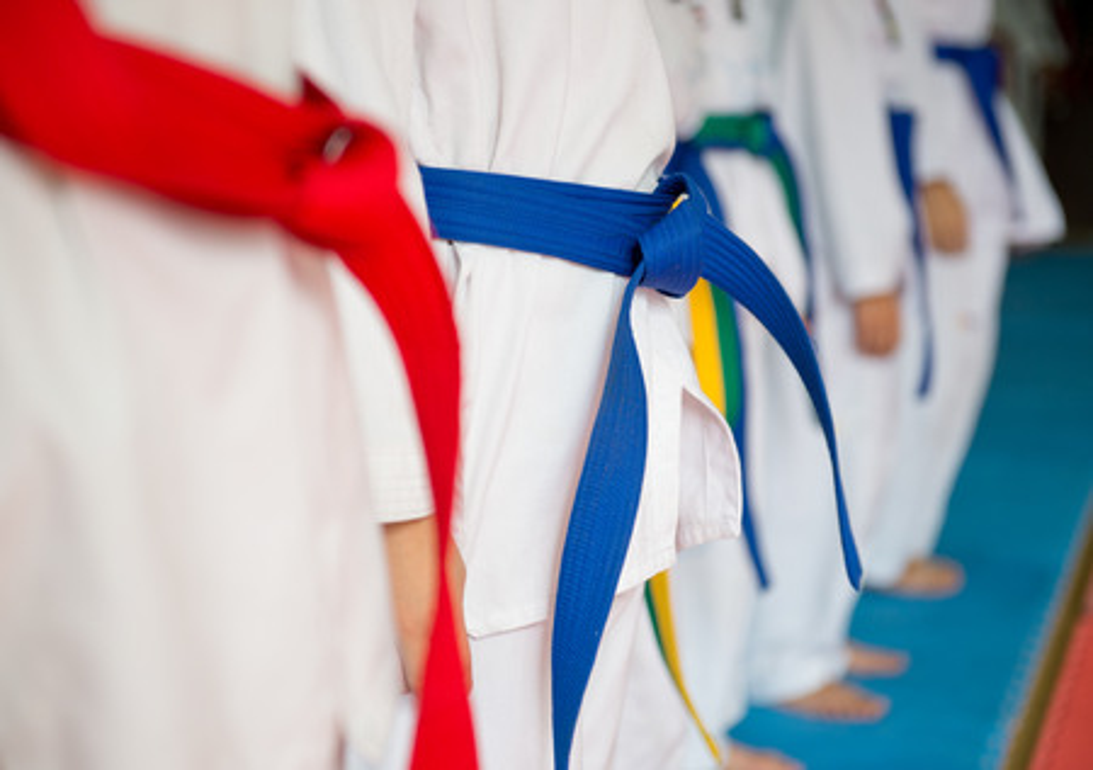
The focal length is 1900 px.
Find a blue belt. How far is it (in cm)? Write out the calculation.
Pixel: (742, 419)
Opposite edges: (693, 142), (766, 584)
Apparent size = √((766 − 693)² + (584 − 142)²) = 448 px
Real size ≈ 39.1 cm
Distance = focal length × real size ÷ apparent size = 1900 × 39.1 ÷ 448 = 165.8 cm
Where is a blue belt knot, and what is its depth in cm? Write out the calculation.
Pixel: (676, 241)
Opposite edges: (664, 292), (686, 178)
Apparent size = √((686 − 664)² + (292 − 178)²) = 116 px
Real size ≈ 7.8 cm
Distance = focal length × real size ÷ apparent size = 1900 × 7.8 ÷ 116 = 127.8 cm
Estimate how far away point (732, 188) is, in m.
1.685
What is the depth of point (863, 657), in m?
2.004
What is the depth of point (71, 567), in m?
0.997
